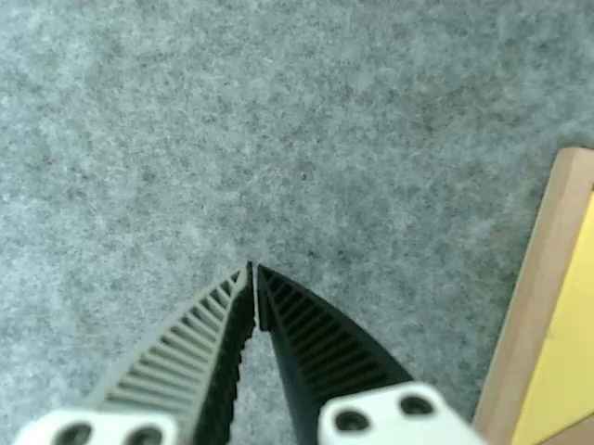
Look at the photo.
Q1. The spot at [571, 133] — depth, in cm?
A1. ~14.8 cm

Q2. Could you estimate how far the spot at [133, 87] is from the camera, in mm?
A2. ~144 mm

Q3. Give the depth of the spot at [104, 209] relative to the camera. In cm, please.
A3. ~14.7 cm

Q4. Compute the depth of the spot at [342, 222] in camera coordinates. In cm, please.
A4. ~14.8 cm

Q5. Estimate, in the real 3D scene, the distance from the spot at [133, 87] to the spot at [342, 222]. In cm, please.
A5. ~8.6 cm

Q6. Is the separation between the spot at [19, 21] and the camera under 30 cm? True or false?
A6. true

